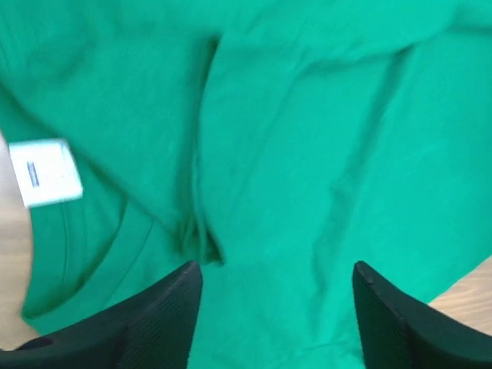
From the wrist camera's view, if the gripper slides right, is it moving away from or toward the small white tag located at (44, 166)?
away from
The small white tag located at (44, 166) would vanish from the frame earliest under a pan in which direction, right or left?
right
